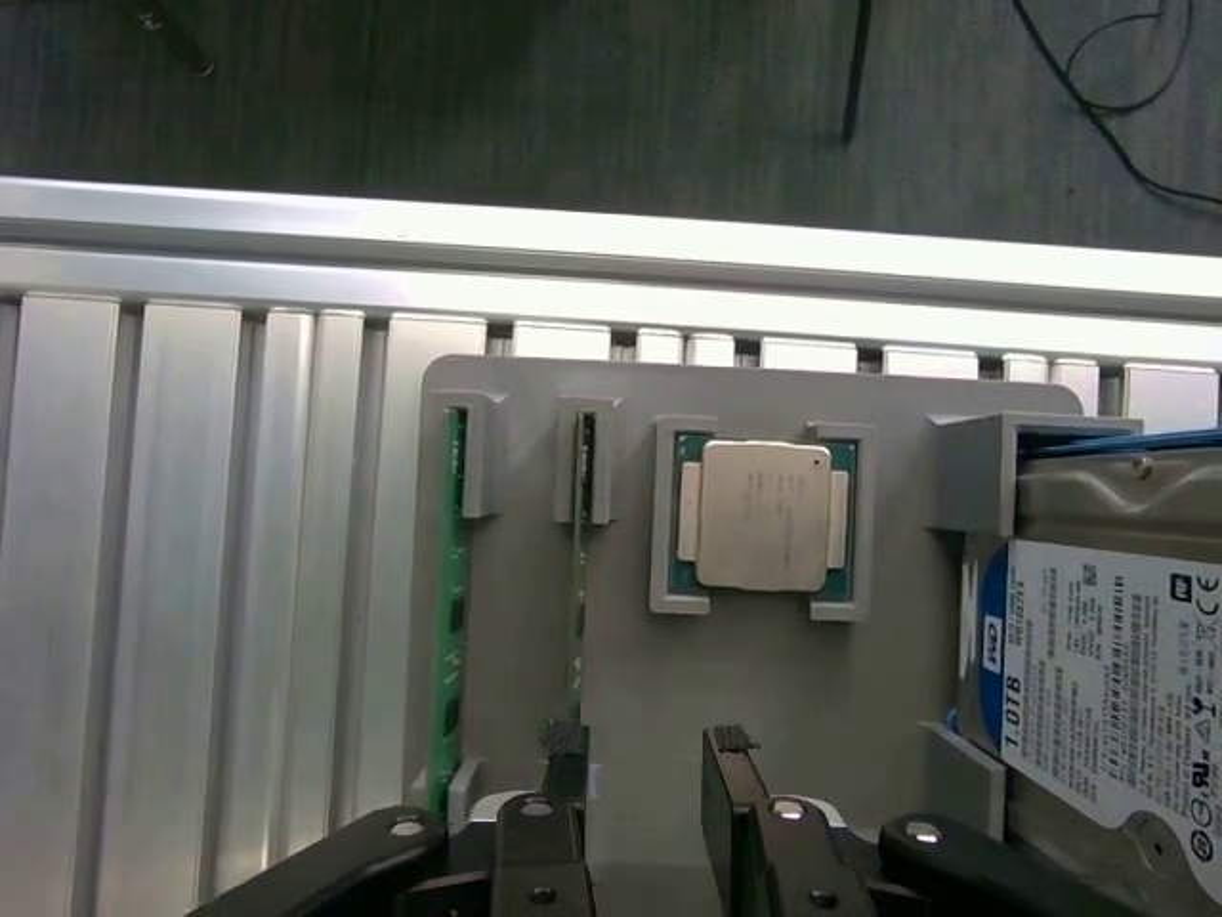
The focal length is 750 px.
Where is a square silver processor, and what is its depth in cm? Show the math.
Location: (766, 491)
Endpoints: (760, 591), (767, 442)
Size in pixels = sqrt((767 - 760)**2 + (591 - 442)**2) = 149 px
Physical size ~ 4.3 cm
Distance = focal length * physical size / size in pixels = 750 * 4.3 / 149 = 21.6 cm
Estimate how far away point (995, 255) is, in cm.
24.5
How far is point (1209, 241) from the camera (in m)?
1.115
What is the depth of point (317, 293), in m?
0.240
